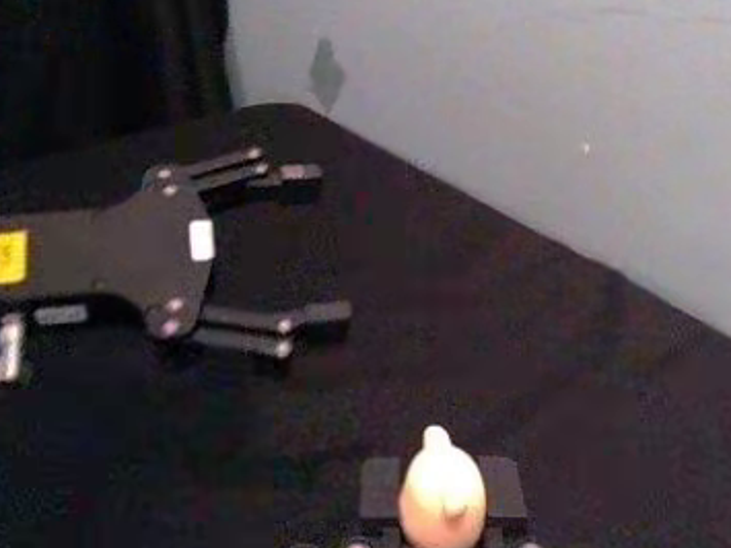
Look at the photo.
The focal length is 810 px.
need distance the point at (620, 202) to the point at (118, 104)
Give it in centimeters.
63.7 centimeters

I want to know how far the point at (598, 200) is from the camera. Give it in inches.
20.7 inches

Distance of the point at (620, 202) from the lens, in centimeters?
51.0 centimeters

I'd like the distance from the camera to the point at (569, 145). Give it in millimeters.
530 millimeters

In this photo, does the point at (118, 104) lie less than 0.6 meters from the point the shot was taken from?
No

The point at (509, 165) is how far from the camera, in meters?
0.590 meters

